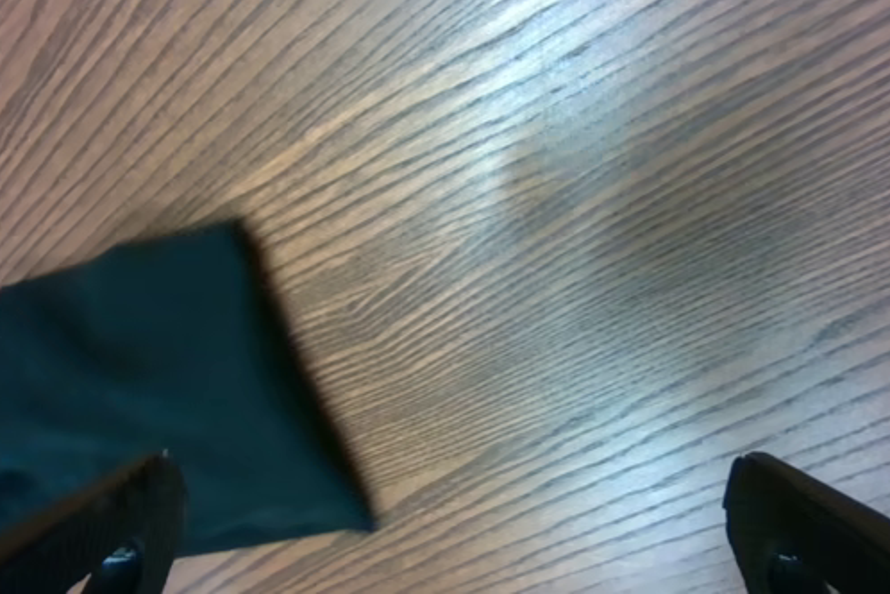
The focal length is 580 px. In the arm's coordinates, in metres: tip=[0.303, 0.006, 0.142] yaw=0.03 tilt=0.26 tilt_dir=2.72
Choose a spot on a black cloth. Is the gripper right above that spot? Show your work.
Black cloth: at (131, 362)
Going straight down, the gripper lands at: (544, 243)
Error right in the image ≈ -0.209 m
Error up in the image ≈ -0.076 m
Image right, in the arm's axes = (cos(yaw), sin(yaw)) = (cos(0.03), sin(0.03)) = (1.000, 0.030)
Image up, in the arm's axes = (-sin(yaw), cos(yaw)) = (-0.030, 1.000)
Move = error right · image right + error up · image up = -0.209 · (1.000, 0.030) + (-0.076) · (-0.030, 1.000) = (-0.207, -0.082) m
Target = tip + move = (0.303, 0.006) + (-0.207, -0.082) = (0.096, -0.076) m
Length of the move = √((-0.207)² + (-0.082)²) = 0.223 m
Lined up (within 0.02 m)? 0.223 ≥ 0.02, so no
